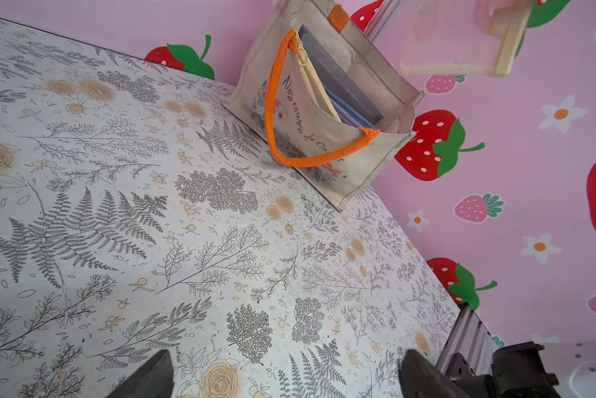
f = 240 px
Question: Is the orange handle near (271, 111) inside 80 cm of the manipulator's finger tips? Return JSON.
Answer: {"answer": true}

